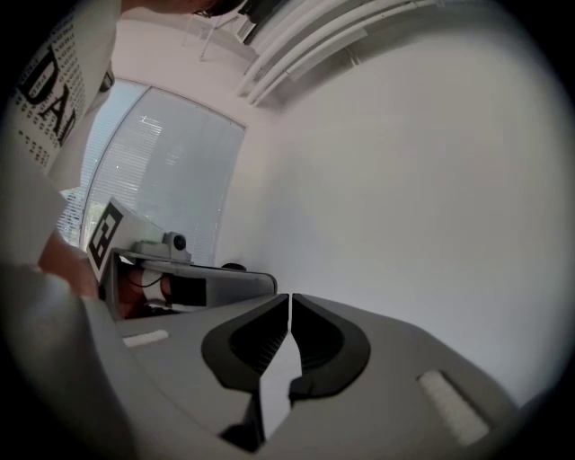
**In terms of distance from the camera, does the surface at x=236, y=122 exceed the surface at x=287, y=214? Reply YES or NO.**
YES

**How far apart, point to point, are the surface at x=234, y=253 and the surface at x=328, y=170? Give it in mm. No need to be exact.**
1014

**please estimate depth for the surface at x=317, y=232
Give it in mm. No need to be exact.**
696

